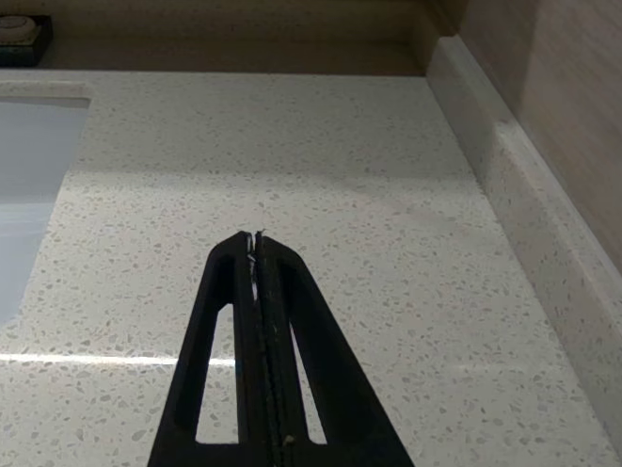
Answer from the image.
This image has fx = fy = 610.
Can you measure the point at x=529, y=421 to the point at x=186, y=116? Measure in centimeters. roughly 35.3 cm
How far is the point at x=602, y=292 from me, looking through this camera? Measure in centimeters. roughly 36.0 cm
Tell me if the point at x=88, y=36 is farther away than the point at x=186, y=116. yes
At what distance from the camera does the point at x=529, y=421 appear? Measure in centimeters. roughly 33.3 cm
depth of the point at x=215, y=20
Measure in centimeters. roughly 64.9 cm
